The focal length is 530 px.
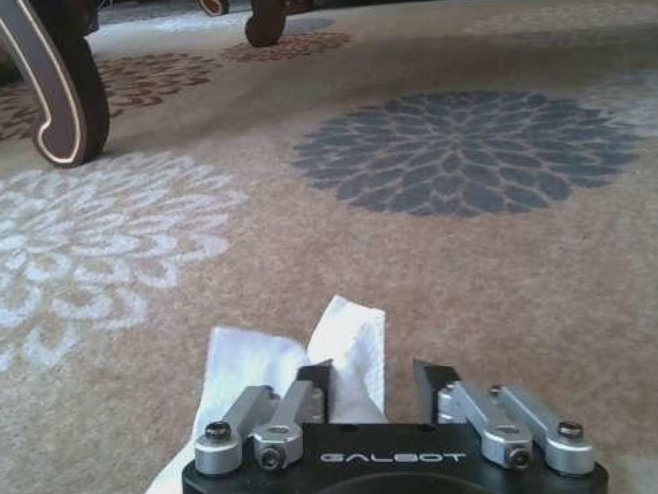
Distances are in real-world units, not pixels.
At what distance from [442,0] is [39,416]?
5.028 feet

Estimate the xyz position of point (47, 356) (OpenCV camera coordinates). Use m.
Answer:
(-0.191, 0.074, 0.361)

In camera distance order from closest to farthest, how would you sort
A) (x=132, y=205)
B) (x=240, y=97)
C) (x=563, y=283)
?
(x=563, y=283)
(x=132, y=205)
(x=240, y=97)

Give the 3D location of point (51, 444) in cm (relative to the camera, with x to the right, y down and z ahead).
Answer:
(-15.3, 11.0, 29.4)

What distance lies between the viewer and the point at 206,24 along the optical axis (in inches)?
64.48

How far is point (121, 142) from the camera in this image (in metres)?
0.74

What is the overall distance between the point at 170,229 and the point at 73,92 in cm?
26.9

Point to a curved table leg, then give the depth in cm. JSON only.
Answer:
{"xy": [51, 77], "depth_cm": 63.4}

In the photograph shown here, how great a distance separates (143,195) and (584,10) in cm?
108.3

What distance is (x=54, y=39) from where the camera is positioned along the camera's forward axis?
0.62 metres

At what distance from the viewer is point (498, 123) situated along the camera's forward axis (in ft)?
2.05

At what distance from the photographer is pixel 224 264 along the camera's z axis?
0.43 m

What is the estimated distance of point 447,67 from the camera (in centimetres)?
87.0

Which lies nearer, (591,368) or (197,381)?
(591,368)

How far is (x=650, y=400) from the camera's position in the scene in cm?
26.1

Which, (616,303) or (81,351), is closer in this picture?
(616,303)

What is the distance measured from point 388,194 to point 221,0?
5.136ft

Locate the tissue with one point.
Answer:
[253, 361]

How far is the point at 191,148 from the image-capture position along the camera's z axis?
2.252 feet
